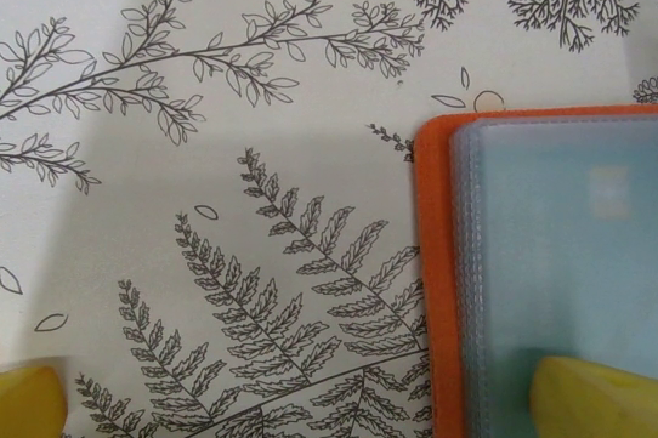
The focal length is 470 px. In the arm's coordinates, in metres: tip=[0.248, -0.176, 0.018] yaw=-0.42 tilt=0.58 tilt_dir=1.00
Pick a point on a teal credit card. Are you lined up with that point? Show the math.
Teal credit card: at (563, 199)
Where the gripper would land: (292, 379)
Error right in the image ≈ 0.055 m
Error up in the image ≈ 0.037 m
Image right, in the arm's axes = (cos(yaw), sin(yaw)) = (cos(-0.42), sin(-0.42)) = (0.913, -0.408)
Image up, in the arm's axes = (-sin(yaw), cos(yaw)) = (0.408, 0.913)
Move = error right * image right + error up * image up = 0.055 * (0.913, -0.408) + 0.037 * (0.408, 0.913) = (0.065, 0.011) m
Goal = tip + move = (0.248, -0.176) + (0.065, 0.011) = (0.313, -0.165) m
Distance to move = sqrt(0.065^2 + 0.011^2) = 0.066 m
Lined up (within 0.02 m)? 0.066 >= 0.02, so no
